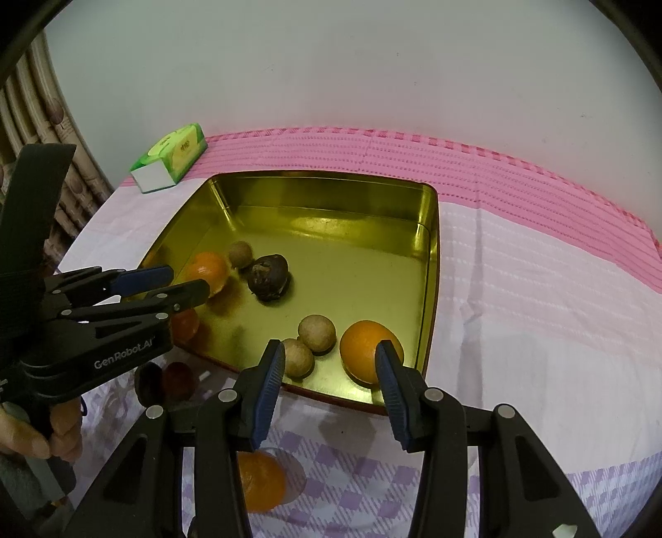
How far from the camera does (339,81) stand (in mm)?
302

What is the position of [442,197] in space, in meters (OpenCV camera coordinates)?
(0.125, -0.092, 0.251)

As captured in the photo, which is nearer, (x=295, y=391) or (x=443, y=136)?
(x=295, y=391)

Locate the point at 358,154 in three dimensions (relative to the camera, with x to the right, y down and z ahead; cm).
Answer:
(4.0, -17.2, 31.6)

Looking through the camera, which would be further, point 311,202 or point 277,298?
point 311,202

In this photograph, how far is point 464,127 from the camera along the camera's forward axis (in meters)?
0.289

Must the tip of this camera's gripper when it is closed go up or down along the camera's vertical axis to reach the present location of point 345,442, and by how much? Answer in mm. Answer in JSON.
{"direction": "down", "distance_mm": 66}

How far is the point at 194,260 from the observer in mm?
196

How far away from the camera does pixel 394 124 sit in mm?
332

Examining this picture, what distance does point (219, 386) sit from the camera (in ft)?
0.552

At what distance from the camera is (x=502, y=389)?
0.452 ft

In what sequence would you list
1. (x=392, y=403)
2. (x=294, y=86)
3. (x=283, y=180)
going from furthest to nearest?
(x=294, y=86), (x=283, y=180), (x=392, y=403)

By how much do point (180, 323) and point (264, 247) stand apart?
10.8cm

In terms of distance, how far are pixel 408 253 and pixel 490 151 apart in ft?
0.861

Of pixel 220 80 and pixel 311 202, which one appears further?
pixel 220 80

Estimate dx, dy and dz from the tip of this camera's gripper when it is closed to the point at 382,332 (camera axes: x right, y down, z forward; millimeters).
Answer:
(30, -6, 17)

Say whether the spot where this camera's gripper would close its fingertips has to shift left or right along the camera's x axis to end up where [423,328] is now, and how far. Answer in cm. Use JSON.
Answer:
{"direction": "right", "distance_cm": 6.6}

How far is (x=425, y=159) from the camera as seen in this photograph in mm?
295

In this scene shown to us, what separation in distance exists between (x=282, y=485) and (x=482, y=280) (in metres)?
0.212

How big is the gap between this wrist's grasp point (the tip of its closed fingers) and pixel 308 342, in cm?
3.5

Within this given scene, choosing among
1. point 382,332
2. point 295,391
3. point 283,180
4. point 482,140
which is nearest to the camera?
point 295,391

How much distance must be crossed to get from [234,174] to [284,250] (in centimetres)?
10.3

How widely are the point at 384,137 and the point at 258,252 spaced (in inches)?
10.24

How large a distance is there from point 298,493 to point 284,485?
0.063 ft

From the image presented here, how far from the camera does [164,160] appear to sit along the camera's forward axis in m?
0.315

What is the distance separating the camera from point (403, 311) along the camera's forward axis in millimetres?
185

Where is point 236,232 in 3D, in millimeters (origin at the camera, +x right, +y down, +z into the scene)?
(-99, -52, 259)
